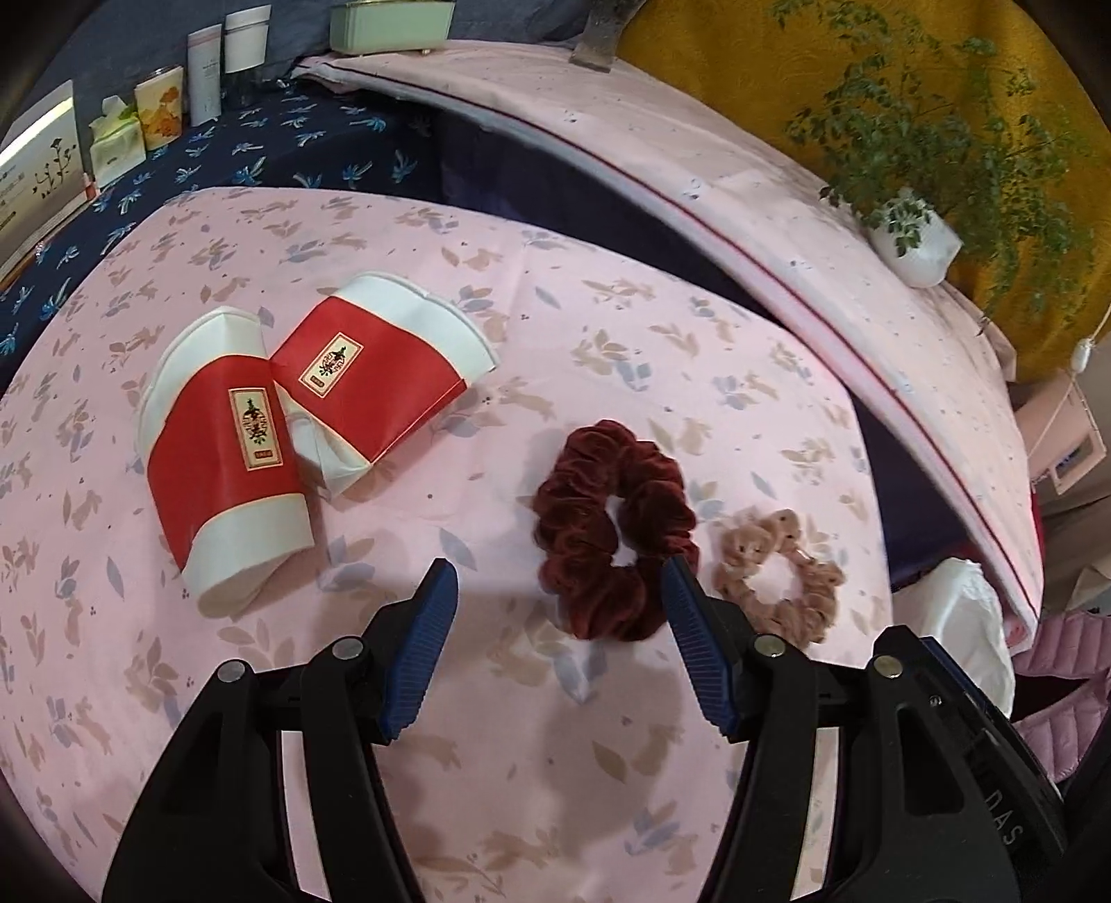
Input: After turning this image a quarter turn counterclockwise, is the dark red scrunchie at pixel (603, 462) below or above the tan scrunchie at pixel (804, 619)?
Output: below
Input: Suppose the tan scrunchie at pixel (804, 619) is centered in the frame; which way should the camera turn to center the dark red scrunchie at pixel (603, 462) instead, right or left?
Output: left
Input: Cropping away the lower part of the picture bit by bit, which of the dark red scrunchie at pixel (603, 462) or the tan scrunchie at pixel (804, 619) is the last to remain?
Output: the dark red scrunchie
